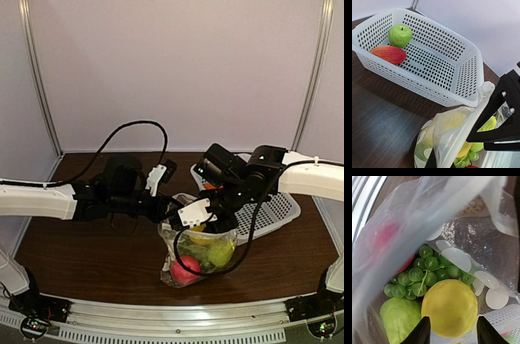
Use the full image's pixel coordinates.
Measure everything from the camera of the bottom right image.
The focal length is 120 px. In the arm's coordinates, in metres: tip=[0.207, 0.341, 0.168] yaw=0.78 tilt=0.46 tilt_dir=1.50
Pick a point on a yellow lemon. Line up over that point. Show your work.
Yellow lemon: pixel (449, 307)
Spot straight below the gripper: (447, 313)
Error right in the image ≈ 0.002 m
Error up in the image ≈ 0.005 m
Image right, in the arm's axes = (cos(yaw), sin(yaw)) = (cos(0.78), sin(0.78)) = (0.711, 0.703)
Image up, in the arm's axes = (-sin(yaw), cos(yaw)) = (-0.703, 0.711)
Move = error right × image right + error up × image up = 0.002 × (0.711, 0.703) + 0.005 × (-0.703, 0.711) = (-0.002, 0.005) m
New position = tip + move = (0.207, 0.341) + (-0.002, 0.005) = (0.205, 0.346) m
Length of the move = √((-0.002)² + 0.005²) = 0.005 m
Lined up before moving (within 0.02 m)? 0.005 < 0.02, so yes
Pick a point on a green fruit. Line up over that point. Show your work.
Green fruit: pixel (400, 317)
Spot straight below the gripper: (447, 313)
Error right in the image ≈ -0.051 m
Error up in the image ≈ -0.020 m
Image right, in the arm's axes = (cos(yaw), sin(yaw)) = (cos(0.78), sin(0.78)) = (0.711, 0.703)
Image up, in the arm's axes = (-sin(yaw), cos(yaw)) = (-0.703, 0.711)
Move = error right × image right + error up × image up = -0.051 × (0.711, 0.703) + (-0.020) × (-0.703, 0.711) = (-0.022, -0.050) m
New position = tip + move = (0.207, 0.341) + (-0.022, -0.050) = (0.185, 0.291) m
Length of the move = √((-0.022)² + (-0.050)²) = 0.055 m
Lined up before moving (within 0.02 m)? 0.055 ≥ 0.02, so no
